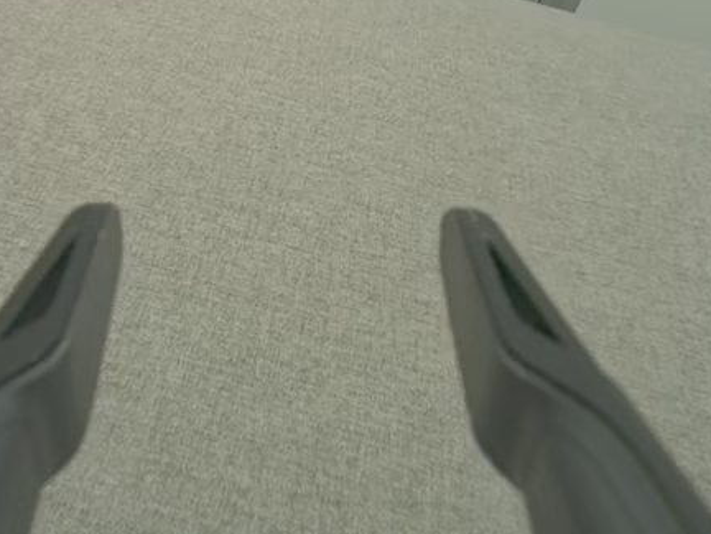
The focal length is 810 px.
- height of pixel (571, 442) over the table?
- About 122 millimetres.
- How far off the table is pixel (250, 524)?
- About 0 millimetres.
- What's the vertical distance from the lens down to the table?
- About 182 millimetres.
